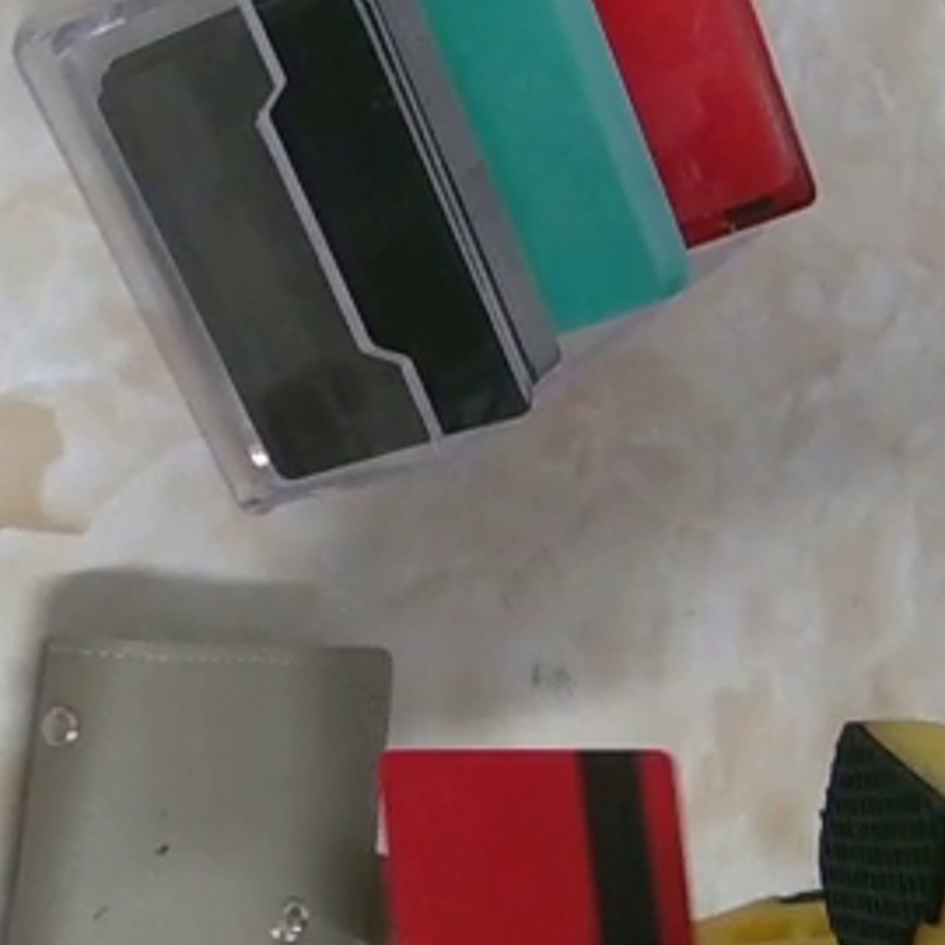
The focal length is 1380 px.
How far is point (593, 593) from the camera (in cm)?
35.6
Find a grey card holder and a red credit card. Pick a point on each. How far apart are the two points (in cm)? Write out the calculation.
Grey card holder: pixel (194, 873), depth ≈ 24.8 cm
Red credit card: pixel (537, 873), depth ≈ 23.5 cm
Offset in the image plane ≈ 6.1 cm
Depth offset = 24.8 − 23.5 = 1.3 cm
Straight-line distance = √(offset in the image plane² + depth offset²) = √(6.1² + 1.3²) = 6.2 cm
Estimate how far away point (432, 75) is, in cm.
25.4
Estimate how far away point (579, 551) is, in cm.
35.4
